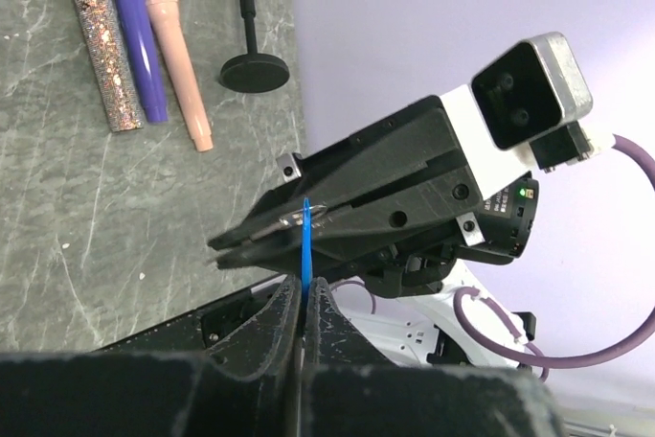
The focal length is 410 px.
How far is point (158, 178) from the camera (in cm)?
58.1
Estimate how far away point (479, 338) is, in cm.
39.9
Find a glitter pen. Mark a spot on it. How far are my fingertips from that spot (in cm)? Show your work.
Where the fingertips would meet: pixel (308, 281), depth ~ 14.9 cm
Glitter pen: pixel (110, 62), depth ~ 49.1 cm
Ahead = object depth - fingertip depth = 49.1 - 14.9 = 34.2 cm
Right of the fingertips ~ -25.1 cm
Down from the fingertips ~ -22.1 cm
Distance = sqrt(ahead**2 + right**2 + down**2) = sqrt(34.2**2 + (-25.1)**2 + (-22.1)**2) = 47.8 cm
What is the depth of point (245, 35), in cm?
67.6
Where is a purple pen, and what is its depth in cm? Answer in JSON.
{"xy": [142, 48], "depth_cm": 52.9}
